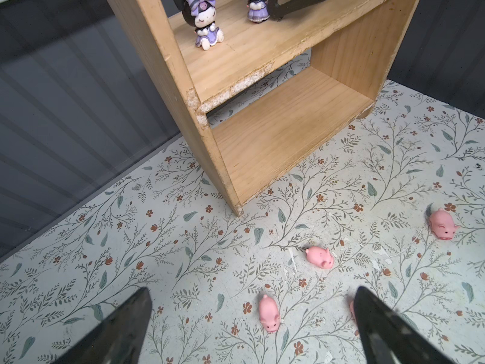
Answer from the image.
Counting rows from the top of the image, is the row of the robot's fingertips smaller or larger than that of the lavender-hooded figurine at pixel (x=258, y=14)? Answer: Larger
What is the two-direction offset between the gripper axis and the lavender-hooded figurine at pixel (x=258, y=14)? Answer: Right 0.5 in; up 5.8 in
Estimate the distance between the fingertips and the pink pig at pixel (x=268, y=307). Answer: 10.7 in
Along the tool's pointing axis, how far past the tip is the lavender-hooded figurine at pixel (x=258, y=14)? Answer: 9.7 in
